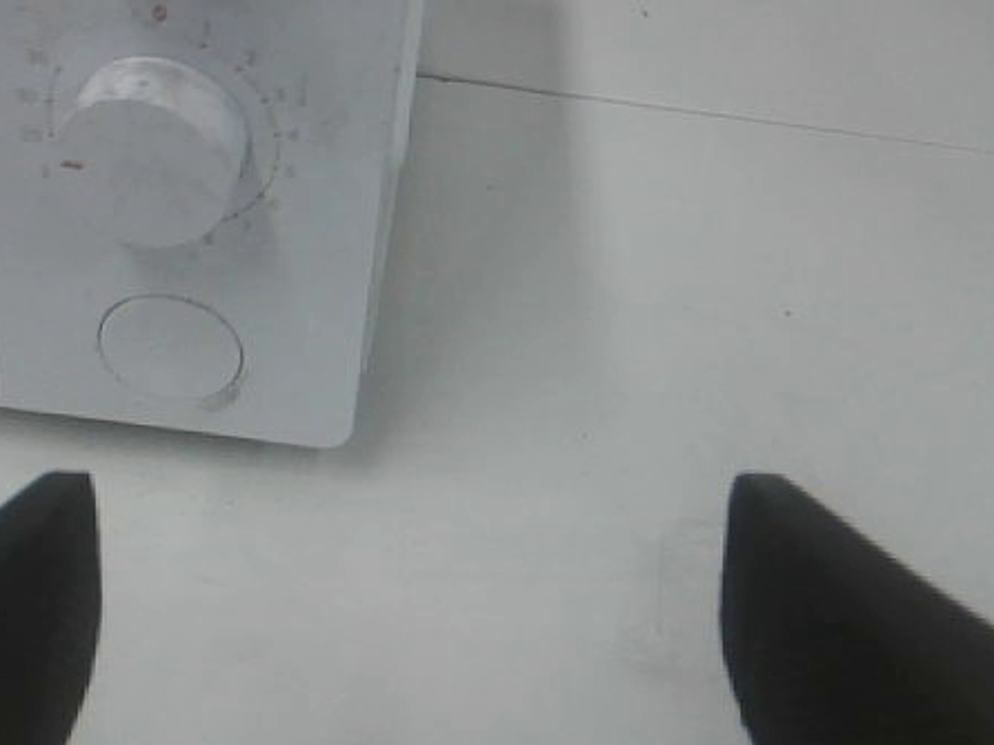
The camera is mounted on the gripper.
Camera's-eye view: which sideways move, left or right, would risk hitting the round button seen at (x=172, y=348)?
left
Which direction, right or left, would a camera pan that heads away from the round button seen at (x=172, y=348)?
right
